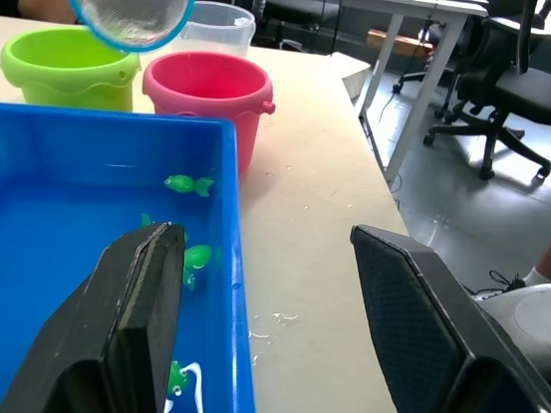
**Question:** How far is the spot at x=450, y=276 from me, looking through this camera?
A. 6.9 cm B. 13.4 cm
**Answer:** A

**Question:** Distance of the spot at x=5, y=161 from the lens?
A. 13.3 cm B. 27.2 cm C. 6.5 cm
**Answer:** B

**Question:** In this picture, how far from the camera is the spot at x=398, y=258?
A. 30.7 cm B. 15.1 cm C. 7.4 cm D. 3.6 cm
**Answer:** C

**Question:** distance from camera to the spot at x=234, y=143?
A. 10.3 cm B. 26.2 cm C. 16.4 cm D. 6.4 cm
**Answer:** B

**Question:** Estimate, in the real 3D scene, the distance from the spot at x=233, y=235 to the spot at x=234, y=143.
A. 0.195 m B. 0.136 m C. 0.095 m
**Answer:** C

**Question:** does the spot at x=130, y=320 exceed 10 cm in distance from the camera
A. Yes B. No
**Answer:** B

